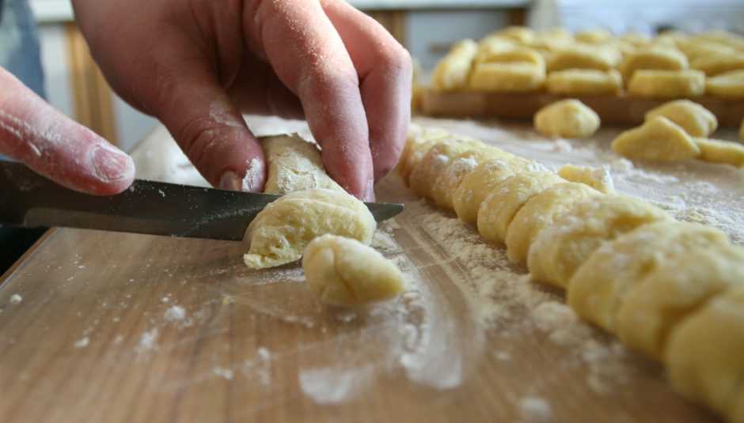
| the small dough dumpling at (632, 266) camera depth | 0.24 meters |
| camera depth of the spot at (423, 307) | 0.26 meters |
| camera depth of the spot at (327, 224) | 0.29 meters |
